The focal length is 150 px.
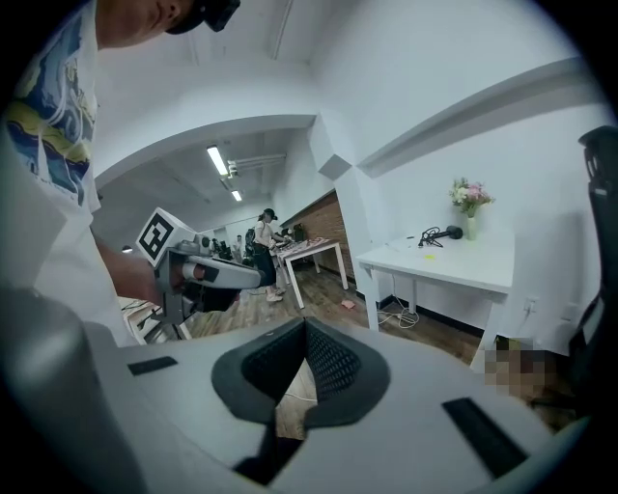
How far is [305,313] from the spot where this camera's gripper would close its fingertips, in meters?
1.914

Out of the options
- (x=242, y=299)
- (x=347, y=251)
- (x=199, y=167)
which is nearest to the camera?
(x=347, y=251)

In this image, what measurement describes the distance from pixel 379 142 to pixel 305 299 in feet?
7.167

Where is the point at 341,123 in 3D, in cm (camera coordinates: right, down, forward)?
(33.4, -126.7, 123.8)

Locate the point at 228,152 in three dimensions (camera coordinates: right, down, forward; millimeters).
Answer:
(-1996, -2273, 2986)

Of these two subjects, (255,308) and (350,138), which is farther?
(255,308)

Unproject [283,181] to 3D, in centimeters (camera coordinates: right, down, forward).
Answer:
(-79.5, -194.3, 425.7)

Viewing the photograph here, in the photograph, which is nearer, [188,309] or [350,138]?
[188,309]

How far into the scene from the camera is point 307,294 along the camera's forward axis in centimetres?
234.4

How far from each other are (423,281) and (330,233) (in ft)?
7.086

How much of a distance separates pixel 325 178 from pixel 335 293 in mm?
1730

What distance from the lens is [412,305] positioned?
1.194 meters

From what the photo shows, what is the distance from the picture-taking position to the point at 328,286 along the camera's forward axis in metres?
2.461

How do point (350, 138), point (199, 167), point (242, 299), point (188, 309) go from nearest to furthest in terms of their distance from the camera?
point (188, 309) → point (350, 138) → point (242, 299) → point (199, 167)

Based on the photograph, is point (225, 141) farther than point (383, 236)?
Yes

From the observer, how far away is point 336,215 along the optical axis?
2.319 meters

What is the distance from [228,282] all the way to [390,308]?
170.2cm

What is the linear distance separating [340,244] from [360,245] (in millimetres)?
870

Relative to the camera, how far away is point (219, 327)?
5.922 feet

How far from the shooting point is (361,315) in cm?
147.2

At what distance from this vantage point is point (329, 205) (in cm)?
244.5

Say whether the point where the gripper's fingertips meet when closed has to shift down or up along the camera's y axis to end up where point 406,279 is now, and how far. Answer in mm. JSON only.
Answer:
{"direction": "down", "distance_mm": 280}

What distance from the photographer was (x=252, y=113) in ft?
3.559

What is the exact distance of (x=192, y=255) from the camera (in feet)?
0.568

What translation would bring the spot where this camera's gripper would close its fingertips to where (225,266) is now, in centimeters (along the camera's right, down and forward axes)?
(-10.3, -2.4, 6.9)

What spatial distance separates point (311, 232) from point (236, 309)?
7.887 feet

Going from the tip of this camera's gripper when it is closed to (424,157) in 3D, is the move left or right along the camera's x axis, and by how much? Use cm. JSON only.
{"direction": "right", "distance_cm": 84.0}
